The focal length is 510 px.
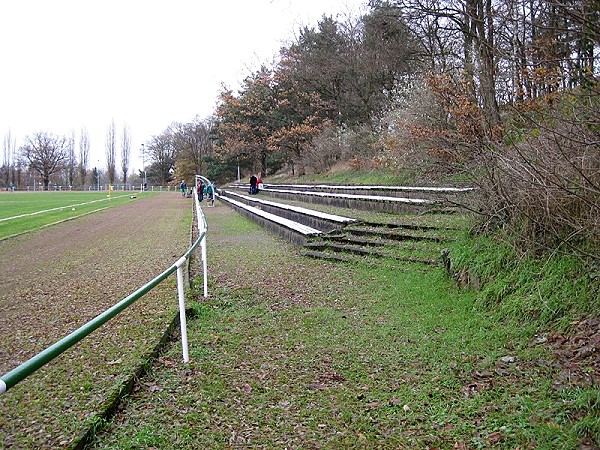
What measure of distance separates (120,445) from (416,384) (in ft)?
7.27

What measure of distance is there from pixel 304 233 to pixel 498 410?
759 centimetres

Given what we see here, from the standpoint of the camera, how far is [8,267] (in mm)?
10156

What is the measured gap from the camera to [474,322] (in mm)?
5289

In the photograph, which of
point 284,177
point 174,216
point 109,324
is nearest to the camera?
point 109,324

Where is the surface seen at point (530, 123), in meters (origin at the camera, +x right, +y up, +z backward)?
(2.30, 1.01, -5.08)

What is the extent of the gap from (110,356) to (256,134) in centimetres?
3648

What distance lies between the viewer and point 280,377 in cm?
432

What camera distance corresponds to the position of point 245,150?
136 feet

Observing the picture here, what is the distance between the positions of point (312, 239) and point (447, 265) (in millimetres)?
4118

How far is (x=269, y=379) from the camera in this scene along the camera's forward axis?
14.1 feet

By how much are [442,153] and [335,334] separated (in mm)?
7836

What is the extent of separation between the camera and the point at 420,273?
731 cm

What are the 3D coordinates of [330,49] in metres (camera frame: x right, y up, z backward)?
(1.89, 10.87, -31.52)

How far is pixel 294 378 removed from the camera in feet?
14.1

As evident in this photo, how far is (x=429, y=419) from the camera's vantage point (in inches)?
136

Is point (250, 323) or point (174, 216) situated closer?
point (250, 323)

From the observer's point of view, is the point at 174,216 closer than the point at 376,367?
No

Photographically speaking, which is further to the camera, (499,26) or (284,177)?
(284,177)

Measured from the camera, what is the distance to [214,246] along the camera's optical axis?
1218cm

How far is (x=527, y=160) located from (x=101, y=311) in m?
5.30

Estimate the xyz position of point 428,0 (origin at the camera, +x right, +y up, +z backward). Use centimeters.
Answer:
(388, 677, -1535)

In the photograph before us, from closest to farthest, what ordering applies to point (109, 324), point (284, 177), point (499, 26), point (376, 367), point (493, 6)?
1. point (376, 367)
2. point (109, 324)
3. point (499, 26)
4. point (493, 6)
5. point (284, 177)
